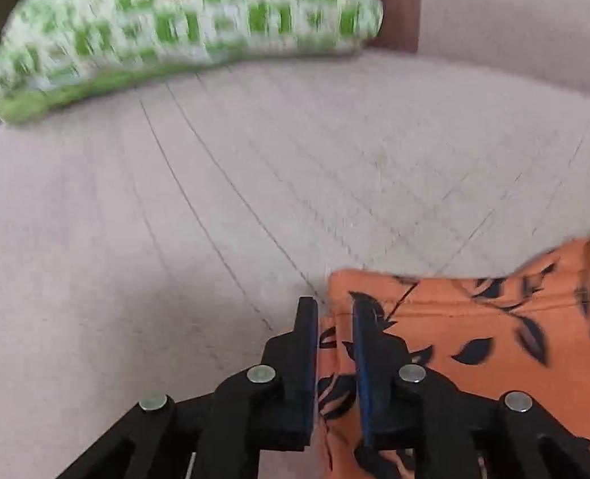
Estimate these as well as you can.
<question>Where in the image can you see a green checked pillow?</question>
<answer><191, 4></answer>
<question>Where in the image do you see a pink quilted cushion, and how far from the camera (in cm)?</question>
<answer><163, 282>, 21.6 cm</answer>
